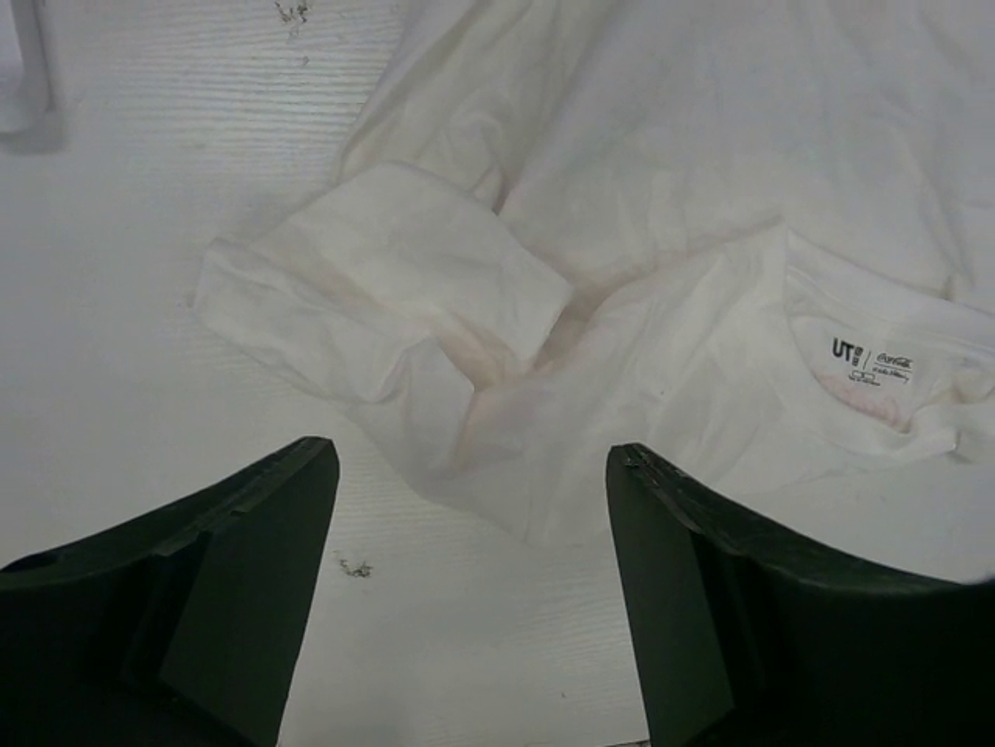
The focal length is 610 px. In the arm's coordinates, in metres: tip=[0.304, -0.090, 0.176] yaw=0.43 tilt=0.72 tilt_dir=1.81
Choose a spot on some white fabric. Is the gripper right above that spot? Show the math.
White fabric: at (638, 218)
Where the gripper would land: (438, 380)
Offset right in the image ~ 0.097 m
Offset up in the image ~ 0.069 m
Image right, in the arm's axes = (cos(yaw), sin(yaw)) = (cos(0.43), sin(0.43)) = (0.909, 0.417)
Image up, in the arm's axes = (-sin(yaw), cos(yaw)) = (-0.417, 0.909)
Move = offset right * image right + offset up * image up = 0.097 * (0.909, 0.417) + 0.069 * (-0.417, 0.909) = (0.059, 0.103) m
New position = tip + move = (0.304, -0.090) + (0.059, 0.103) = (0.363, 0.013) m
Length of the move = sqrt(0.059**2 + 0.103**2) = 0.119 m
Lined up (within 0.02 m)? 0.119 >= 0.02, so no
